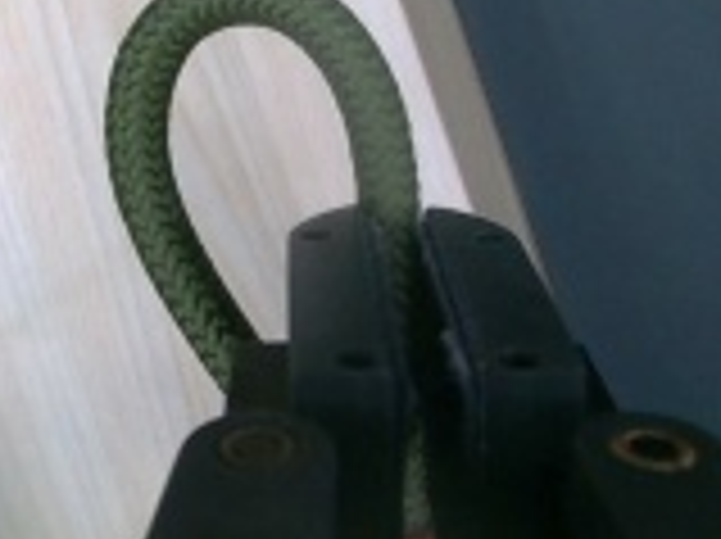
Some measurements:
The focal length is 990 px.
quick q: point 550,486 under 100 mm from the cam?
yes
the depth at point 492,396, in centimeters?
~7.5 cm
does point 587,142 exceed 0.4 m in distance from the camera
no
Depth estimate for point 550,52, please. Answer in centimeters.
~20.1 cm
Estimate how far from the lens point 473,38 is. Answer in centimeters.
~20.1 cm
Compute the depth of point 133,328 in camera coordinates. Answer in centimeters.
~21.6 cm
